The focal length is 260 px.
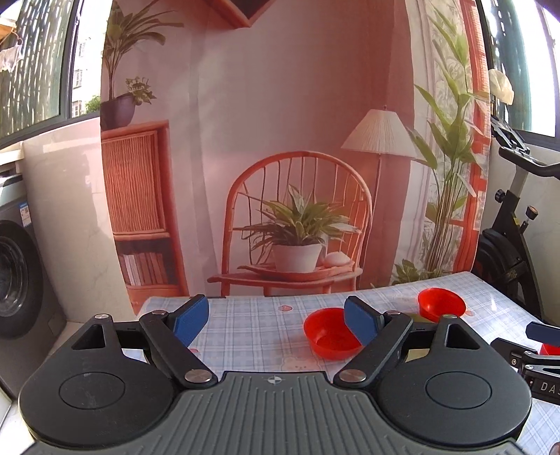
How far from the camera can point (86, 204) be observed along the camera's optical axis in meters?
0.85

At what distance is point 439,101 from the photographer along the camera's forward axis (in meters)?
0.55

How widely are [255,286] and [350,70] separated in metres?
0.61

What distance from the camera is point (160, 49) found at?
451 mm

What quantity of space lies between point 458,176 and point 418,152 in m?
0.19

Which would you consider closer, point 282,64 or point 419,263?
point 282,64

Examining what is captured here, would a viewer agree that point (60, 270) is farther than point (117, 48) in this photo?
Yes

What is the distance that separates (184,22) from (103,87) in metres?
0.26

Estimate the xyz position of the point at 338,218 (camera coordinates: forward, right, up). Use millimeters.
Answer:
(658, 163, 44)

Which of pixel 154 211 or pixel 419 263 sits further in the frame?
pixel 419 263

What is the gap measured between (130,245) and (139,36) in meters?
0.55

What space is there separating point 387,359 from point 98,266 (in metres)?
1.21

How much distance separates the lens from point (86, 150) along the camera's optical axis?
780 millimetres

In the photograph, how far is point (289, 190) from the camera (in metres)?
0.61

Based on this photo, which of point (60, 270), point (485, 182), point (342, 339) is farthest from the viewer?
point (60, 270)

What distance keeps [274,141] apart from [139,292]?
560 millimetres

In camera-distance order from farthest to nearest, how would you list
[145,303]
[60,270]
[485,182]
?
1. [60,270]
2. [485,182]
3. [145,303]

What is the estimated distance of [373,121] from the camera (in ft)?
1.84

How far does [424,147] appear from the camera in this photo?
0.60m

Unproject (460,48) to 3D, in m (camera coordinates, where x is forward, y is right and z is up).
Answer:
(0.470, 0.552, 0.558)

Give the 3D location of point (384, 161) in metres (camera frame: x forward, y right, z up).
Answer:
(0.604, 0.276, 0.189)

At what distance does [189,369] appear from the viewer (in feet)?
0.20

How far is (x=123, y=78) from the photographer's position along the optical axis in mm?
467
